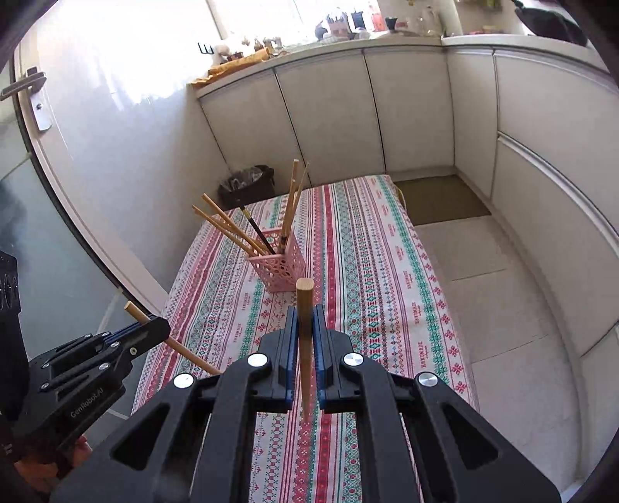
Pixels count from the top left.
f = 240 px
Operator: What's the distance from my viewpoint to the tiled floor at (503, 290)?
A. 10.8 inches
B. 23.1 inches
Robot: B.
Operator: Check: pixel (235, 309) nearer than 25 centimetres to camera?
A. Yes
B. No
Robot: B.
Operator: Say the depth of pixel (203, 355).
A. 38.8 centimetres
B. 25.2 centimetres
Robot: A.
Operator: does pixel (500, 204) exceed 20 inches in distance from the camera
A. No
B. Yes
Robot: B.
